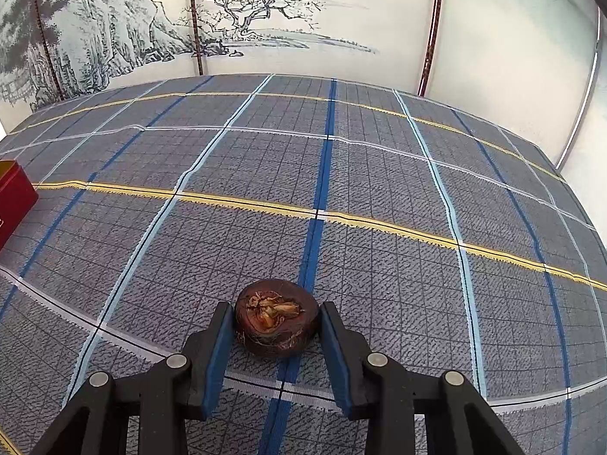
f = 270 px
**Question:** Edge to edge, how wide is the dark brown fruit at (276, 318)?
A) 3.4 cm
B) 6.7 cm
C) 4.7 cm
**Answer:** A

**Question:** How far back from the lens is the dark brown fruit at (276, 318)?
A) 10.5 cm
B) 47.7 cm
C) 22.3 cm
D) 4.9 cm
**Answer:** A

